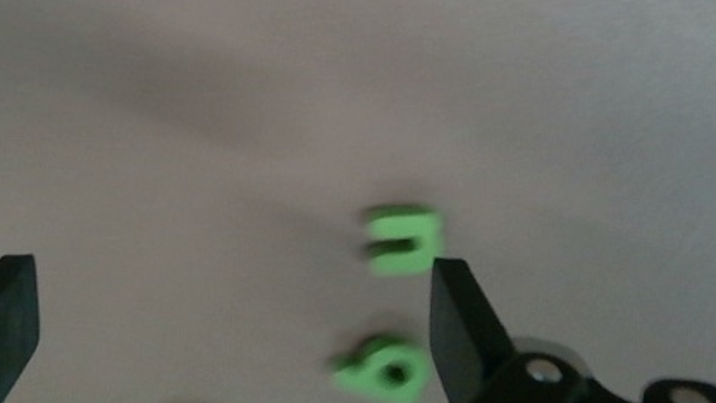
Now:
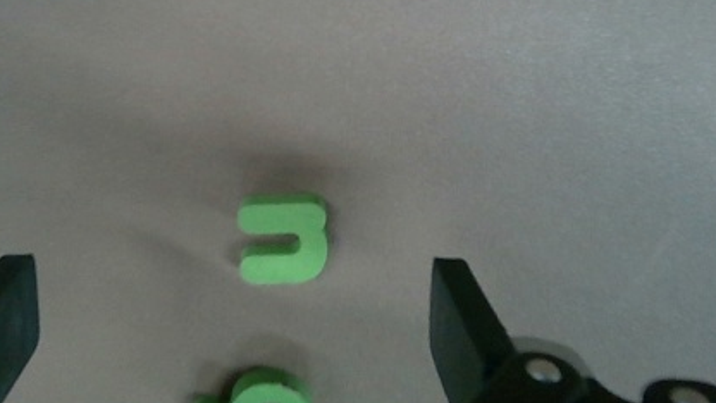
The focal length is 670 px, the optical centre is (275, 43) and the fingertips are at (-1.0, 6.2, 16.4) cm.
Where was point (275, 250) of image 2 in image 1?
[394, 250]
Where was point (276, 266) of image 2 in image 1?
[397, 261]
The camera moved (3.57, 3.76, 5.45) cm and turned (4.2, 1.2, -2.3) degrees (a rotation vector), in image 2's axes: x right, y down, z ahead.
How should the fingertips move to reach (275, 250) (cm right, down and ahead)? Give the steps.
Match in image 1: (394, 250)
Lens distortion: small
Corrected for the turn = (394, 250) rotated by (-4.2, -1.2, 2.3) degrees = (373, 309)
Disparity in x = 373 − 275 = 98 px
Pixels from centre = 373 − 275 = 98 px
Depth = (focal length × move right − pixels from centre × move ahead) ÷ disparity = (670 × 3.57 − 98 × 5.45) ÷ 98 = (2391.9 − 534.1) ÷ 98 = 1857.8 ÷ 98 = 19.0 cm
Right of the camera = (x − centre x) × depth ÷ focal length = (275 − 275) × 19.0 ÷ 670 = 0.0 cm
Down from the camera = (y − centre y) × depth ÷ focal length = (250 − 43) × 19.0 ÷ 670 = 5.9 cm
From the fingertips = (right, down, depth) − fingertips = (0.0, 5.9, 19.0) − (-1.0, 6.2, 16.4) = (1.0, -0.3, 2.6) cm
Would the fingertips close on that exact spot? no
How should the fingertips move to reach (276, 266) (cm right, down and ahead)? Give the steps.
Match in image 1: (397, 261)
Lens distortion: small
Corrected for the turn = (397, 261) rotated by (-4.2, -1.2, 2.3) degrees = (376, 320)
Disparity in x = 376 − 276 = 100 px
Pixels from centre = 376 − 275 = 101 px
Depth = (focal length × move right − pixels from centre × move ahead) ÷ disparity = (670 × 3.57 − 101 × 5.45) ÷ 100 = (2391.9 − 550.45) ÷ 100 = 1841.45 ÷ 100 = 18.4 cm
Right of the camera = (x − centre x) × depth ÷ focal length = (276 − 275) × 18.4 ÷ 670 = 0.0 cm
Down from the camera = (y − centre y) × depth ÷ focal length = (266 − 43) × 18.4 ÷ 670 = 6.1 cm
From the fingertips = (right, down, depth) − fingertips = (0.0, 6.1, 18.4) − (-1.0, 6.2, 16.4) = (1.0, -0.1, 2.0) cm
Would the fingertips close on that exact spot? no
